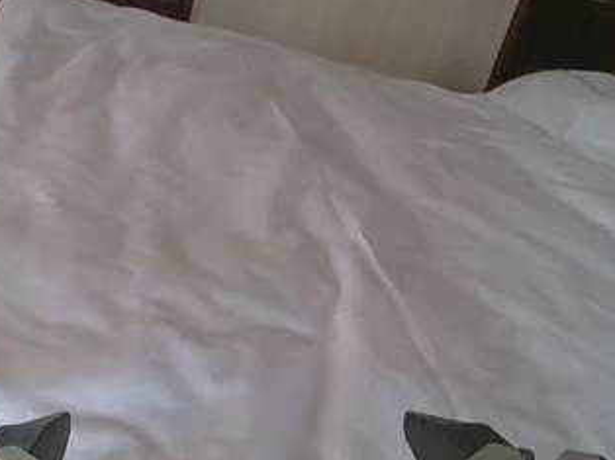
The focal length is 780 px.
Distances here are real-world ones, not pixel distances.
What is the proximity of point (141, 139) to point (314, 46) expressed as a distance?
2.943 meters

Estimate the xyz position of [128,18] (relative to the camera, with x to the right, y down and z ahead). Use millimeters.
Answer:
(-315, -372, 1341)

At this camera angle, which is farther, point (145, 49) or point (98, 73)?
point (145, 49)

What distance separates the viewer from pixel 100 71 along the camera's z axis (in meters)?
1.013

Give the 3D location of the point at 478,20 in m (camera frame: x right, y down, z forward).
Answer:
(0.785, -0.976, 3.792)

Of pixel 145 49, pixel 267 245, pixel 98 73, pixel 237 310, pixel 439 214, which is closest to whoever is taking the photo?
pixel 237 310

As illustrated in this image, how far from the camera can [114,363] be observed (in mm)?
425

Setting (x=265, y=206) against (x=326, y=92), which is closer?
(x=265, y=206)

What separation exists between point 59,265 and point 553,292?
17.57 inches

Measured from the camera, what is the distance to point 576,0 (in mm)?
3678

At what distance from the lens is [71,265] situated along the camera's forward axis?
0.502 metres

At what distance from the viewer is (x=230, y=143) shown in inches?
33.13

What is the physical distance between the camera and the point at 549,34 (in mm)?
3730

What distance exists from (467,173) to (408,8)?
284.3cm

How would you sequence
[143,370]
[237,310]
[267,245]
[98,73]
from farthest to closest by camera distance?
[98,73] → [267,245] → [237,310] → [143,370]

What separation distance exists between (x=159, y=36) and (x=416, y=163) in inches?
20.97

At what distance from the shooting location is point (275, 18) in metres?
3.532

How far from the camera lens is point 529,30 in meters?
3.725

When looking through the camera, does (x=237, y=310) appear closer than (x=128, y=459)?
No

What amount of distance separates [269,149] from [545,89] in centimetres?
99.6

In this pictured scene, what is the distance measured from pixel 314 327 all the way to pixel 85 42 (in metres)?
0.775

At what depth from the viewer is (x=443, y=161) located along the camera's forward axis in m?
1.023

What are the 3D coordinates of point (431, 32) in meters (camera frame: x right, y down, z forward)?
(0.566, -0.921, 3.759)
